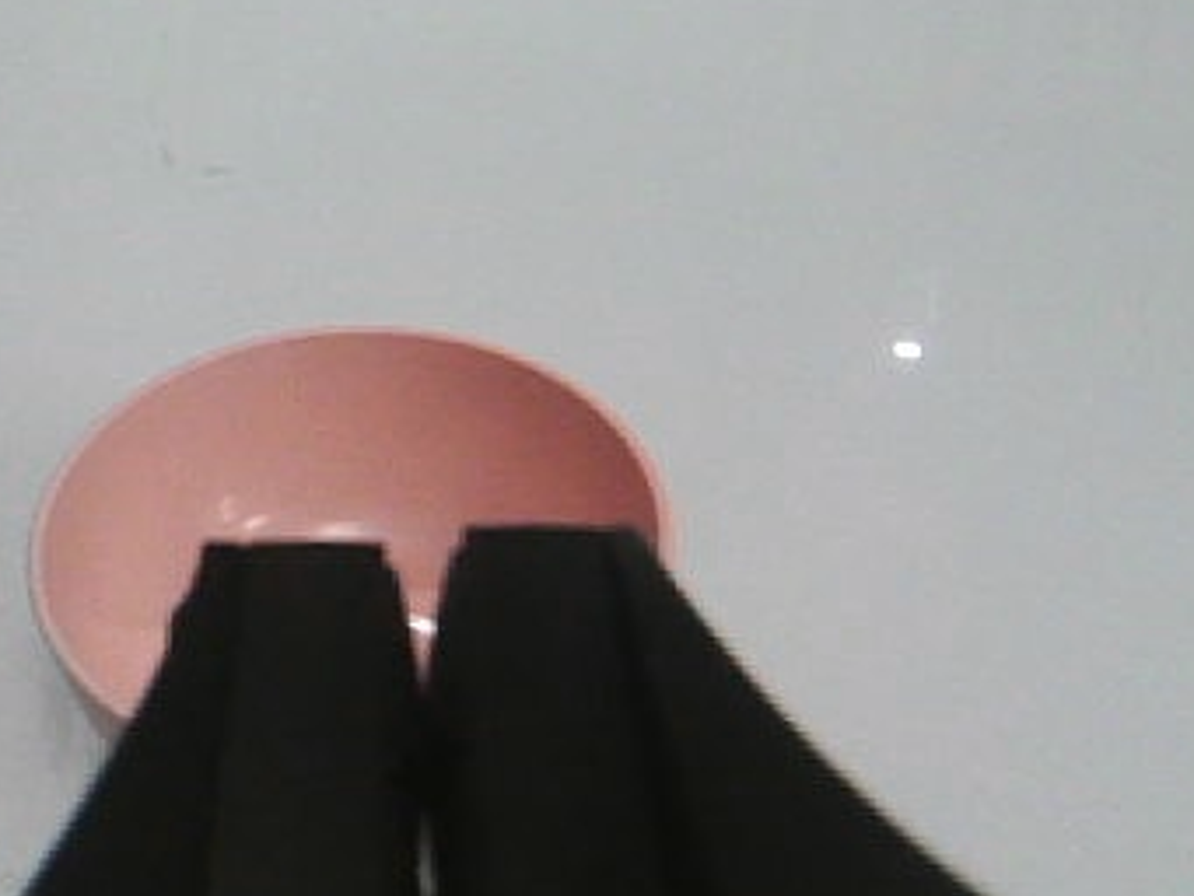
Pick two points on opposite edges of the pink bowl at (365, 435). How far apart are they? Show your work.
True size ≈ 13.3 cm
Edge pixels: (34, 565), (625, 433)
Size in pixels = √((625 − 34)² + (565 − 433)²) = 606 px
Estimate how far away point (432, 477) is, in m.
0.420
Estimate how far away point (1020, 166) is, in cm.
59.0
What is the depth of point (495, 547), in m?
0.107
